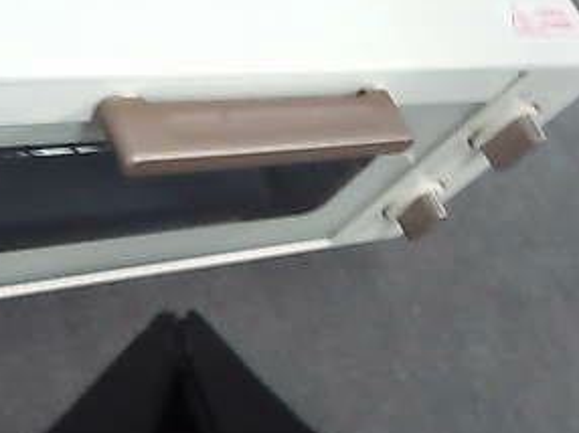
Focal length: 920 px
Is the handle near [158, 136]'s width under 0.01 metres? No
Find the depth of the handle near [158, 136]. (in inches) About 12.3 inches.
